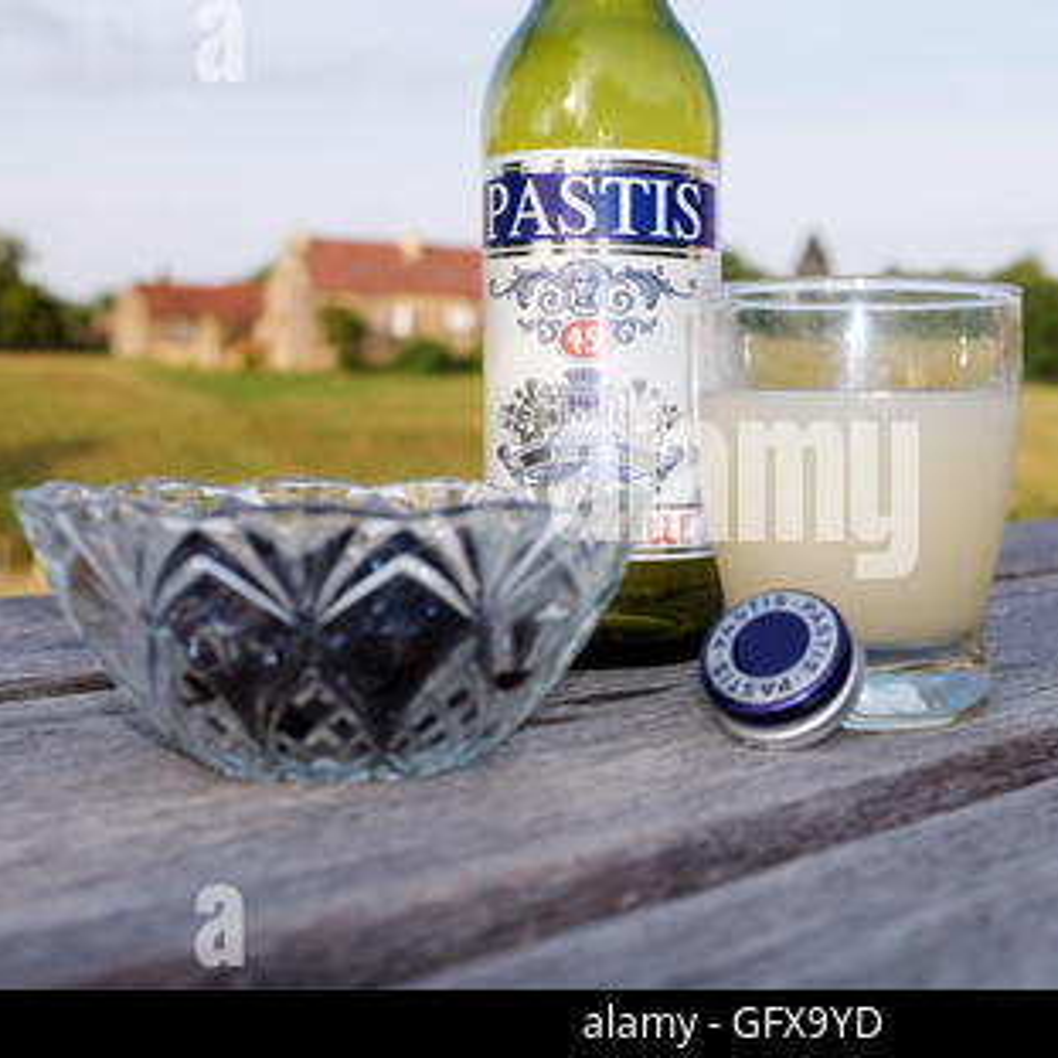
**I'm trying to tell which is farther from the camera, the crystal glass bowl or the drinking glass.**
the drinking glass

**Would the drinking glass make it through a 30 mm-wide passage? True or false?**
false

**Please estimate the real-world length of the bottle label at x=600, y=324, taking its longest visible dimension. Answer in millimetres. Roughly is fine.**
104 mm

**Distance from the bottle label at x=600, y=324 to the crystal glass bowl at x=335, y=610 (millimetres)? Roughly is fine.**
134 mm

